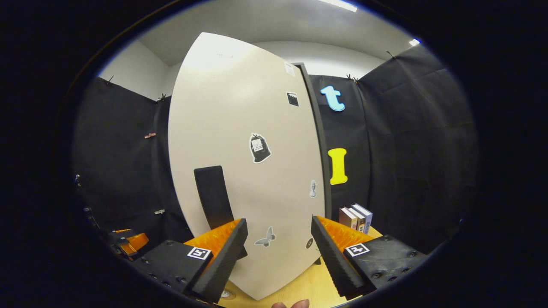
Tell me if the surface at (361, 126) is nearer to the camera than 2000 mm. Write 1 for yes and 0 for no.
1
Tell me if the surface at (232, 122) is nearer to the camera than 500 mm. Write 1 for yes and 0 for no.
1
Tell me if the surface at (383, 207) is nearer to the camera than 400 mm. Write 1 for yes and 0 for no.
0
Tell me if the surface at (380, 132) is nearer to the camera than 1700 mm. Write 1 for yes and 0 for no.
1
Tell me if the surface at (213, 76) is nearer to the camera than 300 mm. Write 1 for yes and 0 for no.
1
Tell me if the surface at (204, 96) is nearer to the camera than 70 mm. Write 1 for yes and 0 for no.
0
